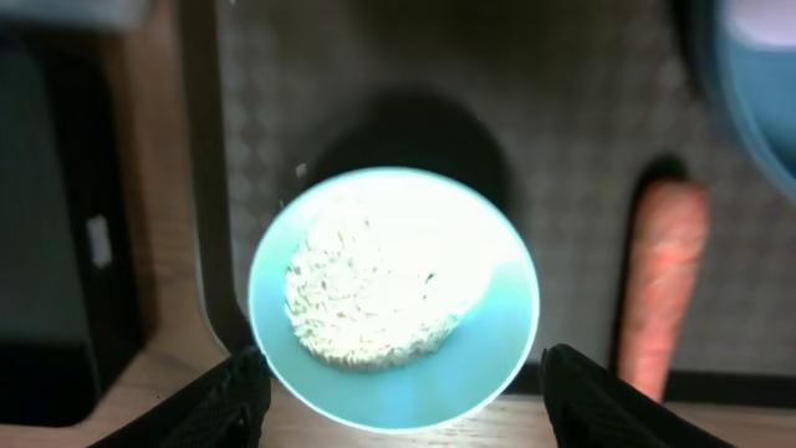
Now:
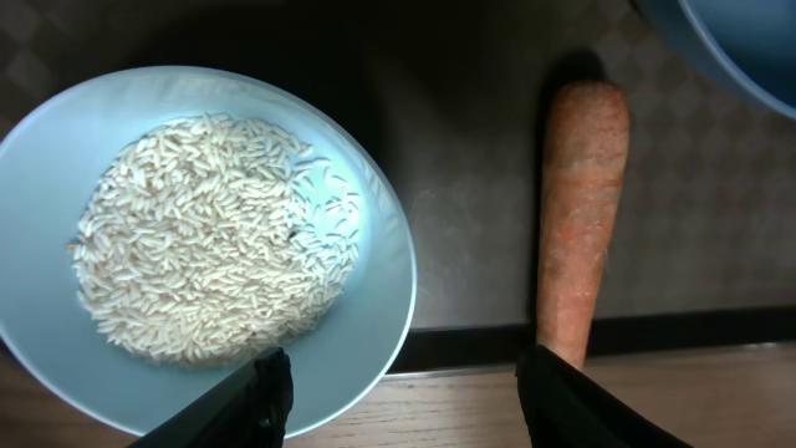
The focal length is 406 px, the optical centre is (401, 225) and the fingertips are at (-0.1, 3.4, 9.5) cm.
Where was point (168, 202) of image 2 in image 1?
[349, 246]
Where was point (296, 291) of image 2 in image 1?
[426, 320]
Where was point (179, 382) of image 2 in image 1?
[338, 378]
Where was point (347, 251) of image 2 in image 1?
[468, 293]
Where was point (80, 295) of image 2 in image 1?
[286, 307]
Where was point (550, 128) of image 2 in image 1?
[642, 212]
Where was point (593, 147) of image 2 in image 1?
[678, 231]
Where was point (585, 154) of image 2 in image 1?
[671, 236]
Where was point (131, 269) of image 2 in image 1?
[321, 292]
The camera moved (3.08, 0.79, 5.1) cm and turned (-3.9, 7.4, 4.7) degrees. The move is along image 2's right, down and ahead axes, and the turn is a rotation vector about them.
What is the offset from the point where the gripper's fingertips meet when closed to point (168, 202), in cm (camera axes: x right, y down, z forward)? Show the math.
In image 1: (349, 246)
Lens distortion: small
Without the rotation = (349, 246) rotated by (3.9, -7.4, -4.7) degrees = (295, 225)
Disparity in x = 295 − 168 = 127 px
Pixels from centre = 295 − 401 = -106 px
Depth = (focal length × move right − pixels from centre × move ahead) ÷ disparity = (406 × 3.08 − (-106) × 5.1) ÷ 127 = (1250.48 − (-540.6)) ÷ 127 = 1791.08 ÷ 127 = 14.1 cm
Right of the camera = (x − centre x) × depth ÷ focal length = (168 − 401) × 14.1 ÷ 406 = -8.1 cm
Down from the camera = (y − centre y) × depth ÷ focal length = (202 − 225) × 14.1 ÷ 406 = -0.8 cm
From the fingertips = (right, down, depth) − fingertips = (-8.1, -0.8, 14.1) − (-0.1, 3.4, 9.5) = (-8.0, -4.2, 4.6) cm
Would the fingertips close on that exact spot? no
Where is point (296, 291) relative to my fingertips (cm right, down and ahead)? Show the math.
In image 1: (426, 320)
Lens distortion: small
Without the rotation = (426, 320) rotated by (3.9, -7.4, -4.7) degrees = (380, 291)
Disparity in x = 380 − 296 = 84 px
Pixels from centre = 380 − 401 = -21 px
Depth = (focal length × move right − pixels from centre × move ahead) ÷ disparity = (406 × 3.08 − (-21) × 5.1) ÷ 84 = (1250.48 − (-107.1)) ÷ 84 = 1357.58 ÷ 84 = 16.2 cm
Right of the camera = (x − centre x) × depth ÷ focal length = (296 − 401) × 16.2 ÷ 406 = -4.2 cm
Down from the camera = (y − centre y) × depth ÷ focal length = (291 − 225) × 16.2 ÷ 406 = 2.6 cm
From the fingertips = (right, down, depth) − fingertips = (-4.2, 2.6, 16.2) − (-0.1, 3.4, 9.5) = (-4.1, -0.8, 6.7) cm
Would the fingertips close on that exact spot? no
